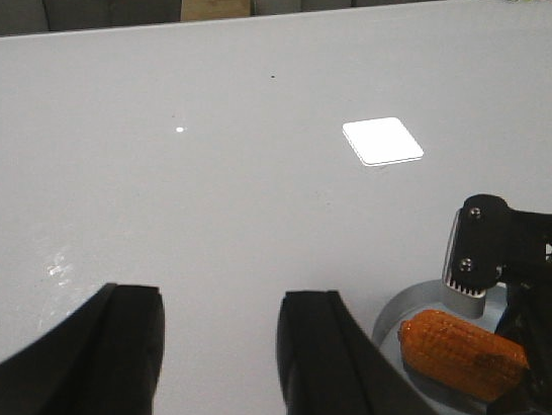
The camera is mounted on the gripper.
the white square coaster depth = 60.1 cm
